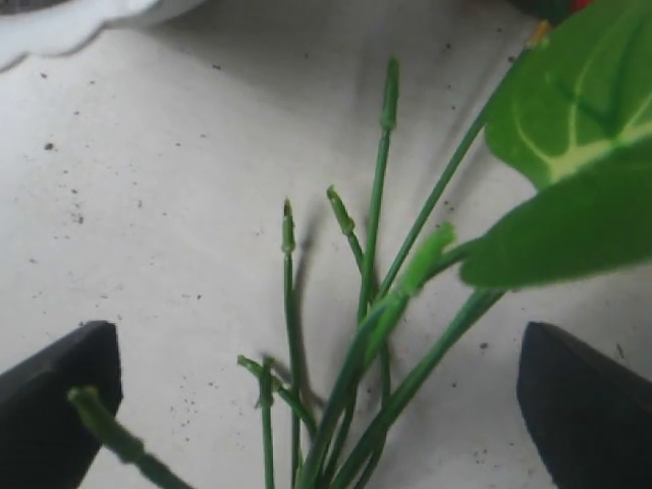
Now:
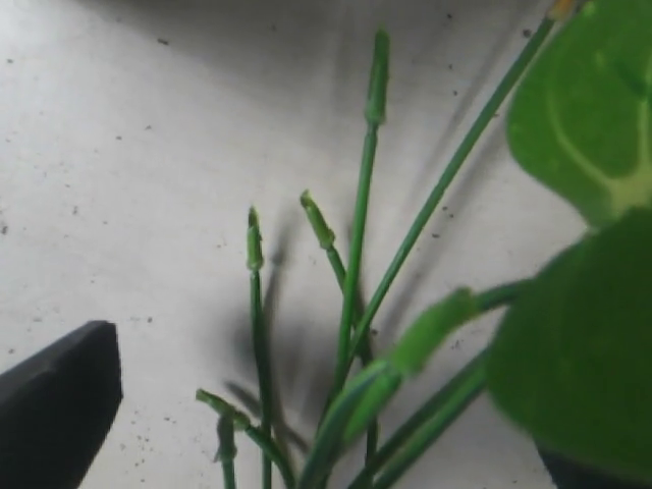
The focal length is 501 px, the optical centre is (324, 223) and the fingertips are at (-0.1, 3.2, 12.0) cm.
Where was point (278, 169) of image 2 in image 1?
[308, 169]
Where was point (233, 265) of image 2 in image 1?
[269, 250]
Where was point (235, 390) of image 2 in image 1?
[269, 359]
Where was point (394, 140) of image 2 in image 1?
[404, 146]
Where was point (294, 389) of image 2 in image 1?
[319, 358]
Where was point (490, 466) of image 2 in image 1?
[488, 429]
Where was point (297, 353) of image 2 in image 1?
[322, 326]
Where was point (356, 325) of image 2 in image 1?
[371, 301]
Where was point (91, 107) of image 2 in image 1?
[156, 119]
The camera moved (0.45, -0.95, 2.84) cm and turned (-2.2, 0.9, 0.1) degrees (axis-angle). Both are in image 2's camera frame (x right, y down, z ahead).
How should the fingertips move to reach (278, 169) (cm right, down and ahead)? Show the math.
Match in image 1: (308, 169)
Lens distortion: small
Corrected for the turn = (308, 169) rotated by (2.2, -0.9, -0.1) degrees = (300, 149)
Parallax in x = 300 − 278 = 22 px
Pixels from centre = 300 − 324 = -24 px
Depth = (focal length × move right − pixels from centre × move ahead) / parallax = (501 × 0.45 − (-24) × 2.84) / 22 = (225.45 − (-68.16)) / 22 = 293.61 / 22 = 13.3 cm
Right of the camera = (x − centre x) × depth / focal length = (278 − 324) × 13.3 / 501 = -1.2 cm
Down from the camera = (y − centre y) × depth / focal length = (169 − 223) × 13.3 / 501 = -1.4 cm
From the fingertips = (right, down, depth) − fingertips = (-1.2, -1.4, 13.3) − (-0.1, 3.2, 12.0) = (-1.1, -4.6, 1.3) cm
Is that point where the fingertips would close? no
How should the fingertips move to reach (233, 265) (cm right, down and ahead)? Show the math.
Match in image 1: (269, 250)
Lens distortion: small
Corrected for the turn = (269, 250) rotated by (2.2, -0.9, -0.1) degrees = (261, 231)
Parallax in y = 231 − 265 = -34 px
Pixels from centre = 231 − 223 = 8 px
Depth = (focal length × move down − pixels from centre × move ahead) / parallax = (501 × (-0.95) − 8 × 2.84) / (-34) = (-475.95 − 22.72) / (-34) = -498.67 / (-34) = 14.7 cm
Right of the camera = (x − centre x) × depth / focal length = (233 − 324) × 14.7 / 501 = -2.7 cm
Down from the camera = (y − centre y) × depth / focal length = (265 − 223) × 14.7 / 501 = 1.2 cm
From the fingertips = (right, down, depth) − fingertips = (-2.7, 1.2, 14.7) − (-0.1, 3.2, 12.0) = (-2.6, -2.0, 2.7) cm
Is that point where the fingertips would close? no
